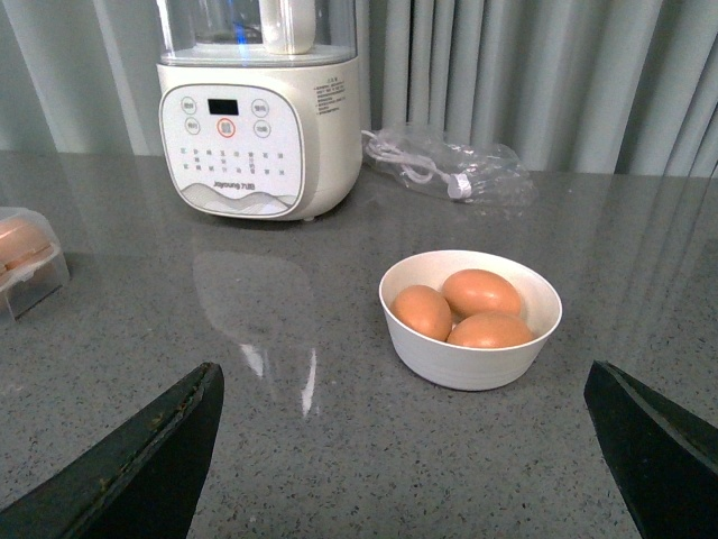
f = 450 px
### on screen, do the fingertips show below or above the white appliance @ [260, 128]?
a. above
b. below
b

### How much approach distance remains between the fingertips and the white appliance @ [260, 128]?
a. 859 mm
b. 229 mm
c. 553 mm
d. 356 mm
d

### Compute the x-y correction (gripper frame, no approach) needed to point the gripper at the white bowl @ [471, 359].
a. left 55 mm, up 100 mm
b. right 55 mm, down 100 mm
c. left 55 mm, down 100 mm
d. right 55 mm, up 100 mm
b

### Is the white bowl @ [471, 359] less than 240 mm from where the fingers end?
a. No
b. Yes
b

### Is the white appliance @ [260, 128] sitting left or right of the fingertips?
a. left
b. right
a

